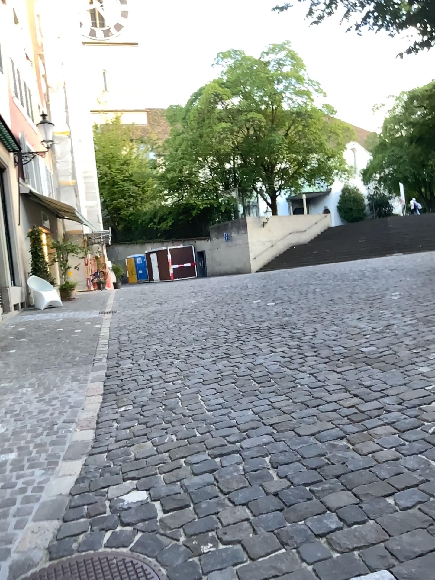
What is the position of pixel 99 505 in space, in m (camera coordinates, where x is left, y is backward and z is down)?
(0.60, -2.48, 1.13)

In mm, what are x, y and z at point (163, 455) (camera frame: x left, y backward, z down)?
(323, -2938, 1041)

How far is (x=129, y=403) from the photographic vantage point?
13.3ft

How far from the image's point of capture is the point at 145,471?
2.77 m

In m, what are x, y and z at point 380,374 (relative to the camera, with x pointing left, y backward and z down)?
(-1.31, -3.86, 0.72)

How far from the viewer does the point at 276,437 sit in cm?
295

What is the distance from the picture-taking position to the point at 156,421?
3539mm

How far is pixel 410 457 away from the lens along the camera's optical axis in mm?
2514

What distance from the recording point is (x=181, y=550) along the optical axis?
6.62 feet

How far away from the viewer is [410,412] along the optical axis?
304 centimetres

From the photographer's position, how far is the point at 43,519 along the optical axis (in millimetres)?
2420

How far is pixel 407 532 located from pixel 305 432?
1.04 meters

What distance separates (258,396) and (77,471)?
147cm

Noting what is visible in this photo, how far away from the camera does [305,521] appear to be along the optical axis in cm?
208

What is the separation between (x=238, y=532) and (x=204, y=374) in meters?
2.58
